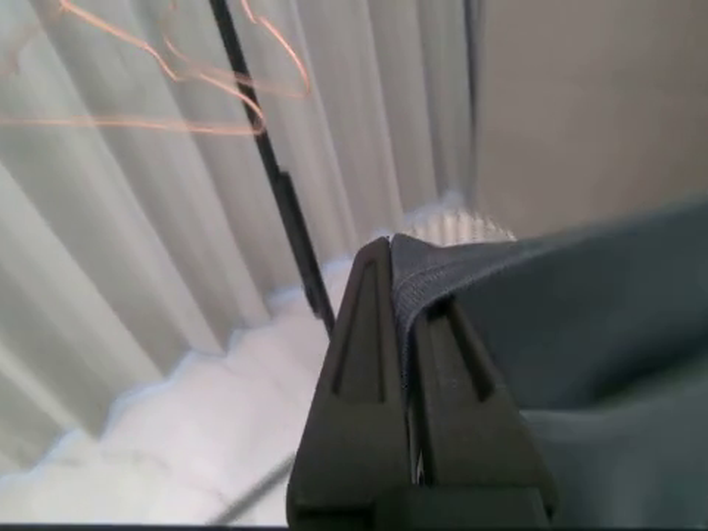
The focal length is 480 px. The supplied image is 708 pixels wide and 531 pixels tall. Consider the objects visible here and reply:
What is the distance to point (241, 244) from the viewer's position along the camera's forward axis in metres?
1.420

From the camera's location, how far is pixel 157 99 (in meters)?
1.133

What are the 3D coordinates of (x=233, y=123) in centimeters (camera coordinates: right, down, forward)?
(-32.2, -38.2, 128.9)

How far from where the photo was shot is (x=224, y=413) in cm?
133.2

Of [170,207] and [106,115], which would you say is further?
[170,207]

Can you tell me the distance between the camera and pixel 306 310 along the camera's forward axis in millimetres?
1602

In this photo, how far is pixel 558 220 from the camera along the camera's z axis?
4.948 ft

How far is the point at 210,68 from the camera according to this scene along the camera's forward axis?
1191mm

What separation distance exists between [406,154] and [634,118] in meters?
0.727

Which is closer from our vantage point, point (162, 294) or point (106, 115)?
point (106, 115)

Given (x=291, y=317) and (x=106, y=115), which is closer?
(x=106, y=115)

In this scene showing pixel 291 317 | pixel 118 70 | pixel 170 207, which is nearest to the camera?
pixel 118 70

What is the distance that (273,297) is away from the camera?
5.331 feet

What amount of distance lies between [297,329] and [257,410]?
0.303 metres

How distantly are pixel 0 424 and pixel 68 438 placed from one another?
18.8 centimetres

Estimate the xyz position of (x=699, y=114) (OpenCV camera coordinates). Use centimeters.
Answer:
(79.1, -34.6, 109.4)

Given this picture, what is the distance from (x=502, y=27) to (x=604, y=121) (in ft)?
1.304

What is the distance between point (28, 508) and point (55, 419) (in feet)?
0.724

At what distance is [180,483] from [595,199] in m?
1.359

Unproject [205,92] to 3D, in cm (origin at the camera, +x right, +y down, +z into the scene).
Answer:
(-37.3, -43.8, 120.9)

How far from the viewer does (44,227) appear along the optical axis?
1.089 m

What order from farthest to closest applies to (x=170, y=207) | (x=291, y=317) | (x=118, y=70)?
(x=291, y=317)
(x=170, y=207)
(x=118, y=70)

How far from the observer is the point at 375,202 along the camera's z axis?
5.614ft
